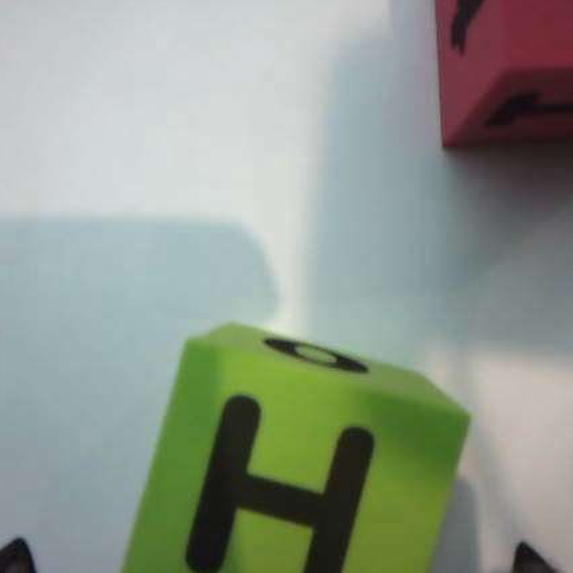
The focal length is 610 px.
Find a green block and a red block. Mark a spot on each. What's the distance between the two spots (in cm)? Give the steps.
Green block: pixel (300, 480), depth ≈ 10.3 cm
Red block: pixel (534, 66), depth ≈ 9.9 cm
Gap in the image plane ≈ 7.8 cm
Depth gap = 10.3 − 9.9 = 0.4 cm
Straight-line distance = √(gap in the image plane² + depth gap²) = √(7.8² + 0.4²) = 7.8 cm
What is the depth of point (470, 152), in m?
0.15
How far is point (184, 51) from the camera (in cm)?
14.9
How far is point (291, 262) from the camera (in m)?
0.15
